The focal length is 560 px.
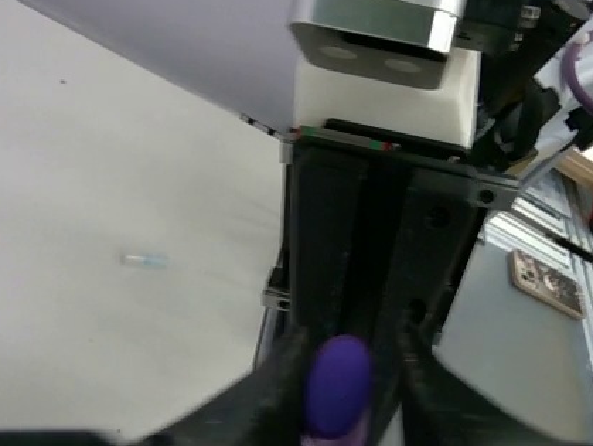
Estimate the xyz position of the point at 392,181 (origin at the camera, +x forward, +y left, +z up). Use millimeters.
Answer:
(175, -31, 13)

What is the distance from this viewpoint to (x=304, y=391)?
0.123 metres

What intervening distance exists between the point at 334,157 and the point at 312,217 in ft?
0.065

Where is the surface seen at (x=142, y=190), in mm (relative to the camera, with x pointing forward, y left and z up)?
(584, 154, 32)

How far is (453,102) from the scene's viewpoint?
0.168 m

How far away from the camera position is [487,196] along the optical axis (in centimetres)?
17.8

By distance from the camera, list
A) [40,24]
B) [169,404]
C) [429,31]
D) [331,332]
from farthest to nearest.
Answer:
[40,24] > [169,404] > [331,332] > [429,31]

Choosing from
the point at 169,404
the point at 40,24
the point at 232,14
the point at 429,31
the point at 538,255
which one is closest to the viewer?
the point at 429,31

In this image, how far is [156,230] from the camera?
0.563m

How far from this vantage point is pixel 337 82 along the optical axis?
0.176m

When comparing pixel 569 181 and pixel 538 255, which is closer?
pixel 538 255

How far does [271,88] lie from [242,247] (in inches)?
10.42

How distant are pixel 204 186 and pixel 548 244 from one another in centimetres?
60.9

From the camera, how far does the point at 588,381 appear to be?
0.740 metres

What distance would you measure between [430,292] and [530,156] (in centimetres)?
16.2

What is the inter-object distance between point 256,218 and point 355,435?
1.674ft

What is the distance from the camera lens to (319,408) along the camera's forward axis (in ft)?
0.401

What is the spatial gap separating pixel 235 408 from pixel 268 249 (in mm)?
526

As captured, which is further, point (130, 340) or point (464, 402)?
point (130, 340)

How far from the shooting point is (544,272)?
835 mm

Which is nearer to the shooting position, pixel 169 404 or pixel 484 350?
pixel 169 404

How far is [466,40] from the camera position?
150mm

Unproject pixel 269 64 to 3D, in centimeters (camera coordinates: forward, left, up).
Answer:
(74.1, 3.3, 20.3)
